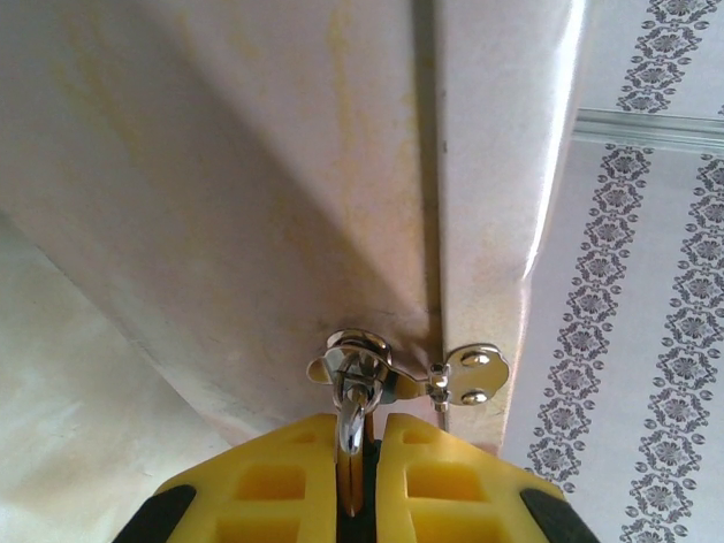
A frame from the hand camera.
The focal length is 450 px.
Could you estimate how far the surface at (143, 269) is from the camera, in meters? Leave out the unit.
0.09

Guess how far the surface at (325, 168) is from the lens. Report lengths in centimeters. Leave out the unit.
6

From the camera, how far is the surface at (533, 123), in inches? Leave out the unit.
2

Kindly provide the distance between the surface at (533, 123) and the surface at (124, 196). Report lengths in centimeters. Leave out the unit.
6

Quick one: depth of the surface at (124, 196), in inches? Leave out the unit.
3

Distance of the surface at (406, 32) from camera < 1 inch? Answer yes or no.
No.

